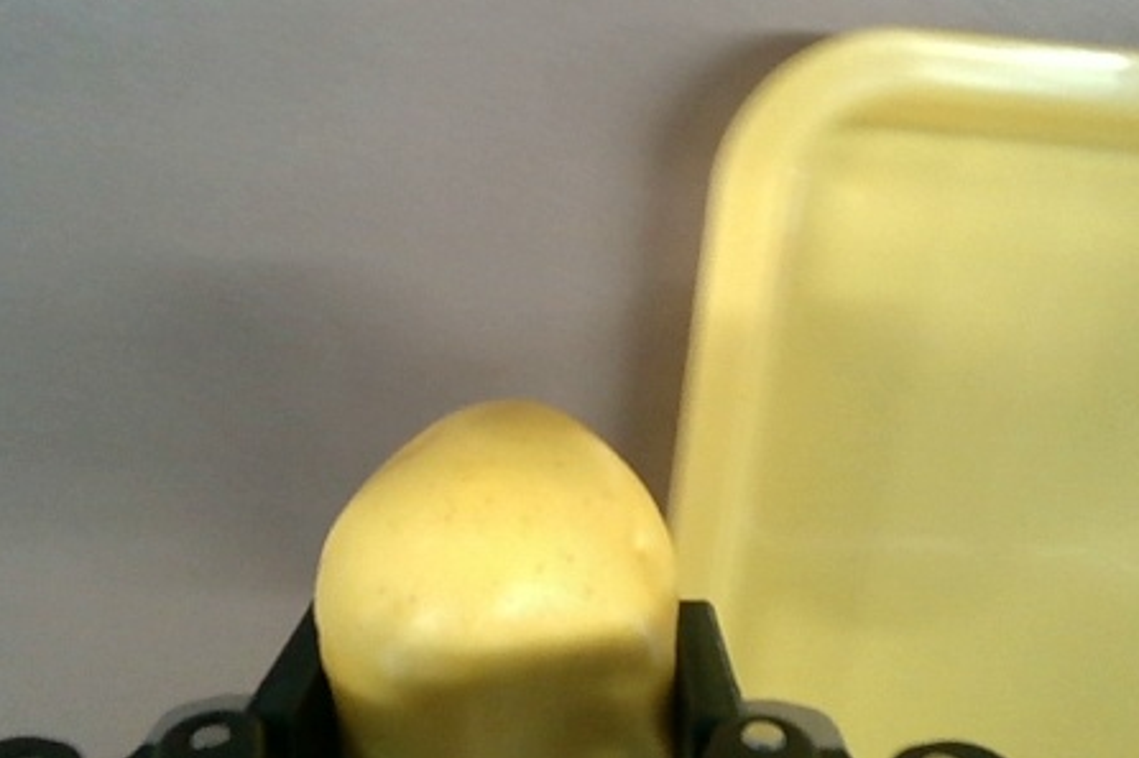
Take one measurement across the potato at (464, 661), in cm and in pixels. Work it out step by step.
Real span ≈ 4.6 cm
Opposite edges: (323, 661), (672, 661)
Apparent span = 672 − 323 = 349 px
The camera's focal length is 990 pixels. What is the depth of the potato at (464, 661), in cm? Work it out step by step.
Distance from the camera = focal length × real span ÷ apparent span = 990 × 4.6 ÷ 349 = 13.0 cm
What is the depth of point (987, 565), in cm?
26.2
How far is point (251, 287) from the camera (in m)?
0.24
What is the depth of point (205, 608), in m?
0.27
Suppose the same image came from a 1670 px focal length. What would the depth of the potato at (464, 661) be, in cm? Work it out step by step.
Distance from the camera = focal length × real span ÷ apparent span = 1670 × 4.6 ÷ 349 = 22.0 cm
